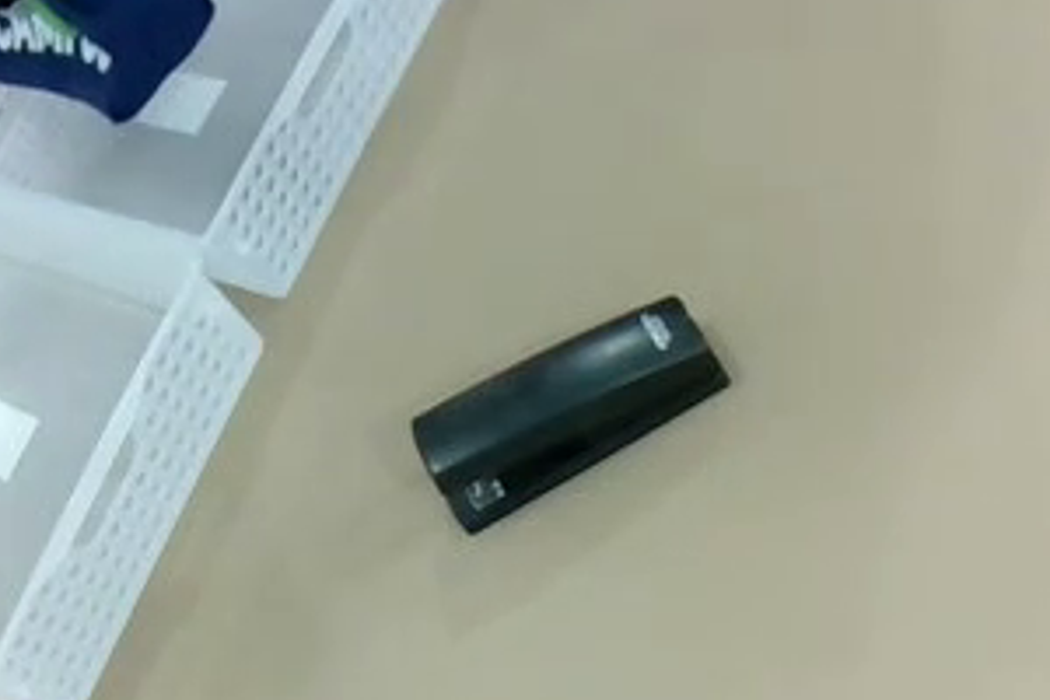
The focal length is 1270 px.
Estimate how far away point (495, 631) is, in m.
0.480
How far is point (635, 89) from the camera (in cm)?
54.3
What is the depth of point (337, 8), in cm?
54.6
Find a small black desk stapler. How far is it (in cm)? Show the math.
Location: (572, 414)
Edges: (436, 481), (697, 330)
Apparent size = sqrt((697 - 436)^2 + (481 - 330)^2) = 302 px
True size: about 11.0 cm
Distance = focal length * true size / apparent size = 1270 * 11.0 / 302 = 46.3 cm
